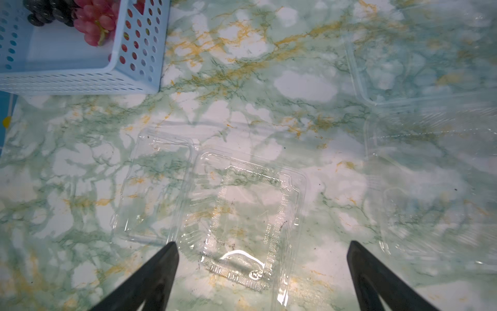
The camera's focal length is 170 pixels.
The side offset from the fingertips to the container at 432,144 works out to 207 millimetres to the right.
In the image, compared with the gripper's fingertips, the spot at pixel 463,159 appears higher.
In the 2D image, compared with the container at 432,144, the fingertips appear lower.
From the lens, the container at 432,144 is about 208 millimetres away.
